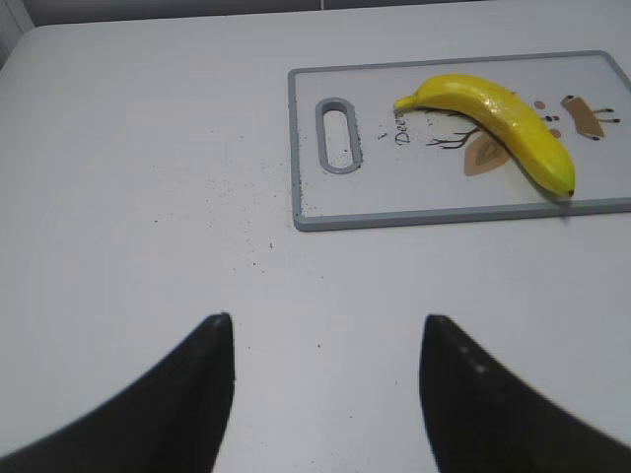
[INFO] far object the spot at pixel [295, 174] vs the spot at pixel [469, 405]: spot at pixel [295, 174]
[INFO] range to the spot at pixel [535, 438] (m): 0.069
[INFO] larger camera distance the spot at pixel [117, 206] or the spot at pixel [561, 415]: spot at pixel [117, 206]
